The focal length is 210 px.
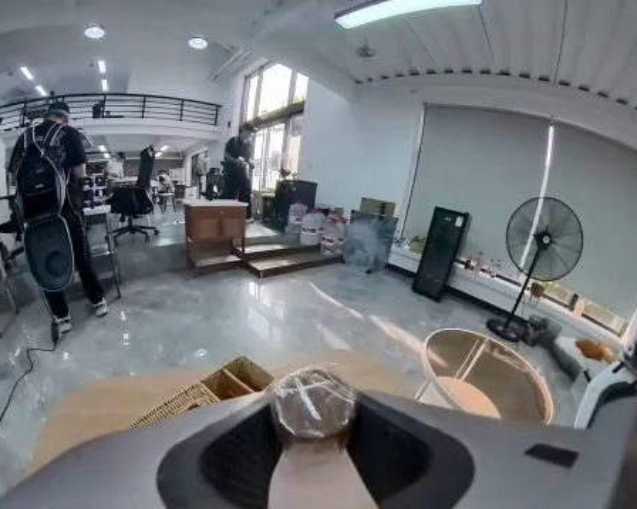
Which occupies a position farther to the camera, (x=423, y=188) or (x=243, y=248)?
(x=423, y=188)

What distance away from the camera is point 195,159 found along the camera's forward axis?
23.748 ft

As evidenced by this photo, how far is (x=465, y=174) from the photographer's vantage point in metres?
2.62

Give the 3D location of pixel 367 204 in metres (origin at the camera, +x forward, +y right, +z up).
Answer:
(3.452, 0.792, 0.828)

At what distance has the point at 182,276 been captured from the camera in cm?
208.4

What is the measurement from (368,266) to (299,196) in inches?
64.97

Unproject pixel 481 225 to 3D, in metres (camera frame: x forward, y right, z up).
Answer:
(2.558, 2.203, 0.450)

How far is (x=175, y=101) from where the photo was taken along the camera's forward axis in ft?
18.80

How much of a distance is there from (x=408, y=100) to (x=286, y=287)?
3.31m

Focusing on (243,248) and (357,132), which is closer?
(243,248)

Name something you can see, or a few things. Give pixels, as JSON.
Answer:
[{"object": "small container", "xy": [314, 403]}]

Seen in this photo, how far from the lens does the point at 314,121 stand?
13.352 feet

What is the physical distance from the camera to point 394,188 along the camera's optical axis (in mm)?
3209

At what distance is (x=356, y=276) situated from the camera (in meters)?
2.83

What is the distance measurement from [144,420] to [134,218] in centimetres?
284.5

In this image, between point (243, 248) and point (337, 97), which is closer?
point (243, 248)

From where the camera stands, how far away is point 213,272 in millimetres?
2304

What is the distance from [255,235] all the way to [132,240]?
62.69 inches
